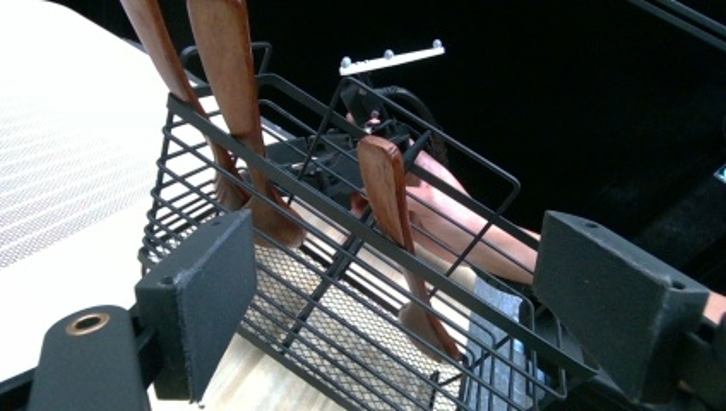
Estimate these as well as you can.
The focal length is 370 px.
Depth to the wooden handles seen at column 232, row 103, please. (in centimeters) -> 12.8
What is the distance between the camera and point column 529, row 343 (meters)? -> 0.136
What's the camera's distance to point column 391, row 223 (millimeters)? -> 131
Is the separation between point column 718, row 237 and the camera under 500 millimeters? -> nope
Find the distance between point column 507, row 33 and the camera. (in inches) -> 39.9
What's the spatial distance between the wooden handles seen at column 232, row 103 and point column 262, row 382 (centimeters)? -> 16.0
